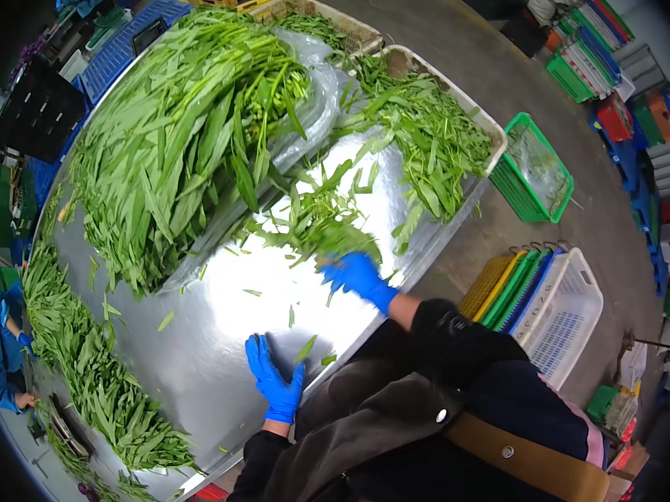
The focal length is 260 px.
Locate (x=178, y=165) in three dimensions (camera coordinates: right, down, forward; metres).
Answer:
(-0.218, -0.116, 0.293)

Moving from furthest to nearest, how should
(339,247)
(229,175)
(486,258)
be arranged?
(486,258)
(339,247)
(229,175)

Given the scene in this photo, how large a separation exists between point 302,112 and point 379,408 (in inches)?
17.57

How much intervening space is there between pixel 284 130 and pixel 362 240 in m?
0.24

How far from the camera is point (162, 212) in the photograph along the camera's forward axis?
1.028 feet

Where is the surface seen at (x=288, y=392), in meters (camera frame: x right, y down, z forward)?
(-0.094, 0.272, 0.436)

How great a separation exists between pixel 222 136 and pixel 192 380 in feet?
1.78

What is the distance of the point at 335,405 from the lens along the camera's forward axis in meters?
0.36

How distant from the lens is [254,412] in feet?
1.66

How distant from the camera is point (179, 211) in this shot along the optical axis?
33.0 cm

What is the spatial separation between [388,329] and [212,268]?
38.2 cm

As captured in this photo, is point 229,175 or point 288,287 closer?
point 229,175

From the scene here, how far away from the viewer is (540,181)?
3.517ft

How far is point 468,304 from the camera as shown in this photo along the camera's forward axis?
3.818 feet

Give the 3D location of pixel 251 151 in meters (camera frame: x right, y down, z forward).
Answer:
(-0.136, -0.160, 0.380)

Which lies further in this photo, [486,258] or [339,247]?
[486,258]

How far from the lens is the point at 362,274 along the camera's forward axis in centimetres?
44.5

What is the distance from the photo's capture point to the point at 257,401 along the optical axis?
507mm

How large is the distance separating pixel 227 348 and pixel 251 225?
0.28 metres

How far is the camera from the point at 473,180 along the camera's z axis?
1.694ft

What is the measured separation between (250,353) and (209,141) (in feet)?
1.28

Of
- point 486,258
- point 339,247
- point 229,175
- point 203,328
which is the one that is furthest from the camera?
point 486,258
